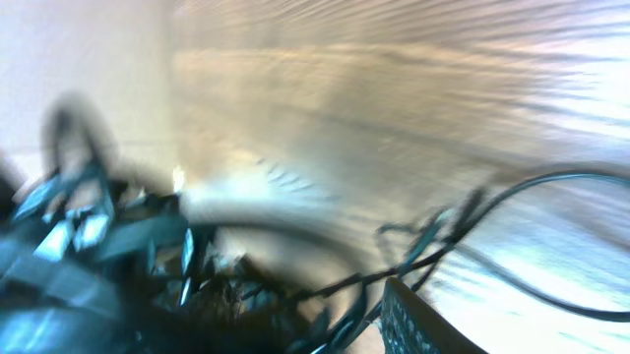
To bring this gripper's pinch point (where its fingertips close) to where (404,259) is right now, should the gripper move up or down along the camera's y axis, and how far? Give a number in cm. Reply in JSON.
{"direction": "down", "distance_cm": 4.6}

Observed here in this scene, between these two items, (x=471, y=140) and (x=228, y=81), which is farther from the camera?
(x=228, y=81)

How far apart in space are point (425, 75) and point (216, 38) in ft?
1.48

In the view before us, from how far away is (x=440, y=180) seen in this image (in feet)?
0.87

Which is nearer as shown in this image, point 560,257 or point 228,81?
point 560,257

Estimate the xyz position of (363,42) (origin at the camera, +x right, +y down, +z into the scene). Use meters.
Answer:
(0.050, -0.130, 0.311)

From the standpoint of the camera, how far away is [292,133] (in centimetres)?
42.6

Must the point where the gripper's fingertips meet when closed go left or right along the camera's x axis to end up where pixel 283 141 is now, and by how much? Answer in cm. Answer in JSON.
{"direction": "left", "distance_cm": 4.0}

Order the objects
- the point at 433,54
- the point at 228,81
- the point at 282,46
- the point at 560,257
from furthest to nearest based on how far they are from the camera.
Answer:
the point at 228,81, the point at 282,46, the point at 433,54, the point at 560,257

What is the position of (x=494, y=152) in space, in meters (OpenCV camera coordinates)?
(0.132, -0.016, 0.229)

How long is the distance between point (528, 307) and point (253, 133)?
1.362ft

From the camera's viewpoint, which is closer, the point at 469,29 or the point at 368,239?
the point at 469,29

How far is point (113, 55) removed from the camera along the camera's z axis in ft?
2.42

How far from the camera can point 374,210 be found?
0.33m

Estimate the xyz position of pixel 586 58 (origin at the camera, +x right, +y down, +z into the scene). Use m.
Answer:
(0.158, -0.068, 0.183)

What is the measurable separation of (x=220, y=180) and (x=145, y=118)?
1.054ft

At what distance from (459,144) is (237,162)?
0.41 metres

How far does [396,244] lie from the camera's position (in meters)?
0.31

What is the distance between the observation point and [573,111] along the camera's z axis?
190mm

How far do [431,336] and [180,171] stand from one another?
2.990 ft

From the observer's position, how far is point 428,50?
259mm

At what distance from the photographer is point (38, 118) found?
0.69 m

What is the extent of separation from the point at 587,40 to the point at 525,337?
0.660ft

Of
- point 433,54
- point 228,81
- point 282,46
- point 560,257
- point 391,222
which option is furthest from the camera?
point 228,81

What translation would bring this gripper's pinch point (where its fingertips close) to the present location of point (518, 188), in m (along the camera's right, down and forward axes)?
(0.144, -0.026, 0.125)

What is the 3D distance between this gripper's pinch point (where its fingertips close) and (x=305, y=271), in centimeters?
36.8

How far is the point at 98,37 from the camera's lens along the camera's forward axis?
28.14 inches
